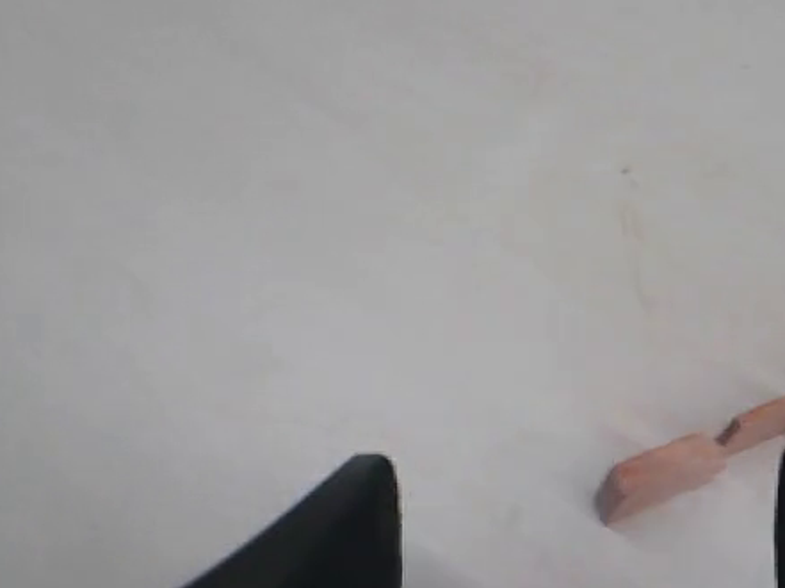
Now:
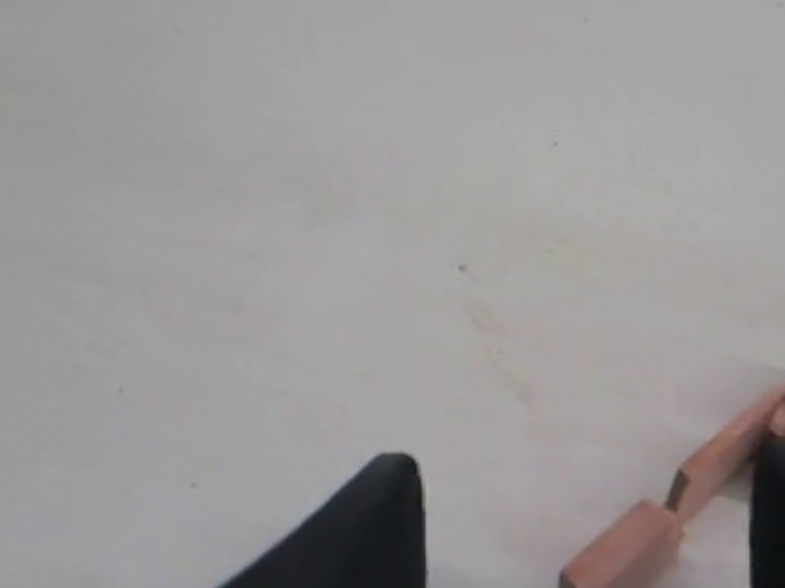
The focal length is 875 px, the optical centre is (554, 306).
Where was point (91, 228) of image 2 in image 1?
[306, 49]
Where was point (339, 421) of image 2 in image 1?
[481, 282]
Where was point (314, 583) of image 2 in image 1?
on the gripper
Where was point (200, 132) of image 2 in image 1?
out of view
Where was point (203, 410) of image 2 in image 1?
[374, 243]
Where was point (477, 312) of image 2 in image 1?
[620, 213]
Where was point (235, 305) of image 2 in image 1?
[415, 153]
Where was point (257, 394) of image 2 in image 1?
[419, 240]
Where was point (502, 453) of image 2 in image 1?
[611, 347]
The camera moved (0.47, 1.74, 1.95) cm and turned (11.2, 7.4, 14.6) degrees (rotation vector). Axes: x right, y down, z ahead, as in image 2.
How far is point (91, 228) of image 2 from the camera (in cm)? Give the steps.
Match in image 1: (306, 49)
Lens distortion: small
Without the rotation = (306, 49) rotated by (-11.2, -7.4, -14.6) degrees = (152, 303)
Shift in y = 303 - 228 = 75 px
Pixels from centre = 303 - 306 = -3 px
Depth = (focal length * move down - pixels from centre * move ahead) / shift = (875 * 1.74 - (-3) * 1.95) / 75 = (1522.5 - (-5.85)) / 75 = 1528.35 / 75 = 20.4 cm
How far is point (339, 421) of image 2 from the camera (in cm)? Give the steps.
Match in image 1: (481, 282)
Lens distortion: small
Without the rotation = (481, 282) rotated by (-11.2, -7.4, -14.6) degrees = (382, 489)
Shift in y = 489 - 421 = 68 px
Pixels from centre = 489 - 306 = 183 px
Depth = (focal length * move down - pixels from centre * move ahead) / shift = (875 * 1.74 - 183 * 1.95) / 68 = (1522.5 - 356.85) / 68 = 1165.65 / 68 = 17.1 cm
